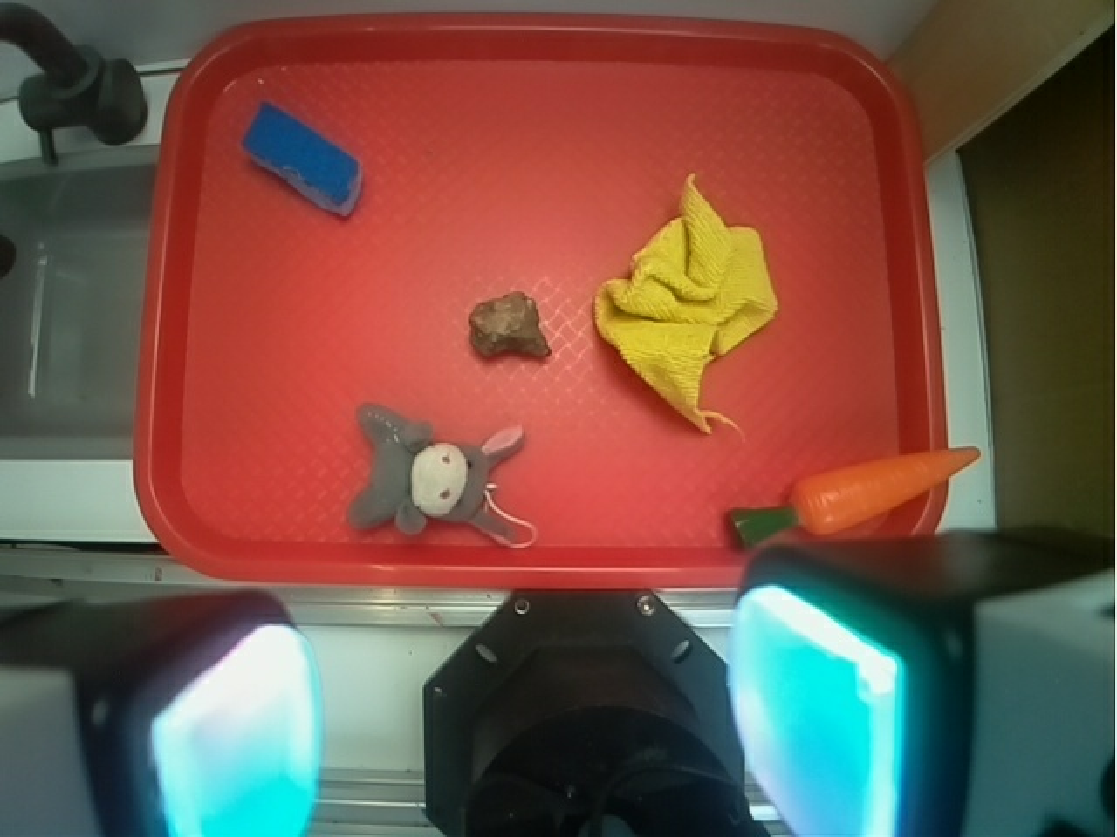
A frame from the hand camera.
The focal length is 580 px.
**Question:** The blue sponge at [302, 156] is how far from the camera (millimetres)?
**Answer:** around 284 millimetres

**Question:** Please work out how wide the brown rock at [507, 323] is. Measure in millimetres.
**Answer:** around 35 millimetres

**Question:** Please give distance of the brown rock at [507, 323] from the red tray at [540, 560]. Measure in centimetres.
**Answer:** around 11.5 centimetres

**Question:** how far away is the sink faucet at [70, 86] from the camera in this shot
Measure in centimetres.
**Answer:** around 26.6 centimetres

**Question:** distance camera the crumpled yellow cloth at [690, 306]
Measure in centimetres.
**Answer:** around 27.6 centimetres

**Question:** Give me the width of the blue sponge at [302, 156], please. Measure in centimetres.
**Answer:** around 3.0 centimetres

